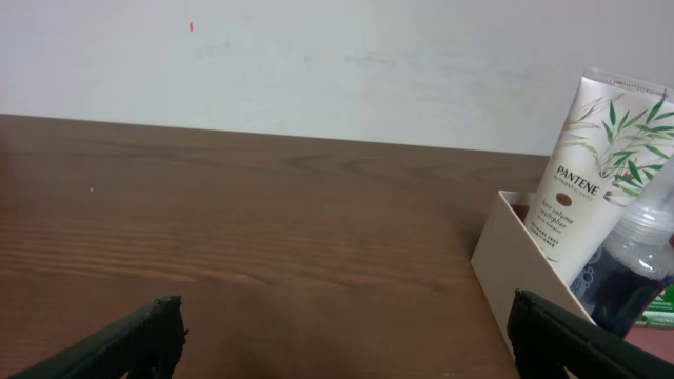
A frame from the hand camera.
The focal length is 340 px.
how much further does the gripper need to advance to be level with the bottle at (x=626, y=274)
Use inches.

about 4.8 in

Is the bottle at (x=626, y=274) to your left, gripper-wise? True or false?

false

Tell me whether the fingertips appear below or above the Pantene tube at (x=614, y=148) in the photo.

below

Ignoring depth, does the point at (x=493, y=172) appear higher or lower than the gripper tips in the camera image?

higher

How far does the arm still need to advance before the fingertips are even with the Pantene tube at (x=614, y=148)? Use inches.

about 5.4 in

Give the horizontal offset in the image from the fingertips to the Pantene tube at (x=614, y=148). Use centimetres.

17.7 cm to the right

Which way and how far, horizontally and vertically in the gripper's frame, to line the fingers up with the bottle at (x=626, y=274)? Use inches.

8.1 in to the right and 3.5 in down

